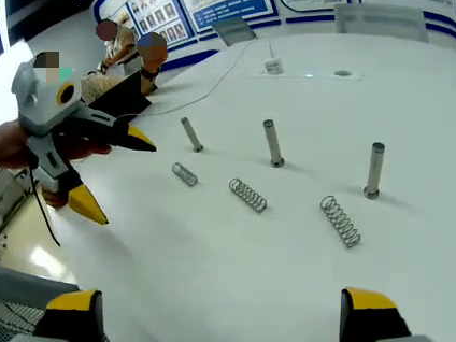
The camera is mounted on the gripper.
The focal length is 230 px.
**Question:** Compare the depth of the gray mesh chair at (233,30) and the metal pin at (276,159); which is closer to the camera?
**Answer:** the metal pin

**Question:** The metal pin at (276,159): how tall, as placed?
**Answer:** around 0.056 metres

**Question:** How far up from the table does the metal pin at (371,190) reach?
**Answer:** around 0.057 metres

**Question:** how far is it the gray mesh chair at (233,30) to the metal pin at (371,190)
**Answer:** around 2.109 metres

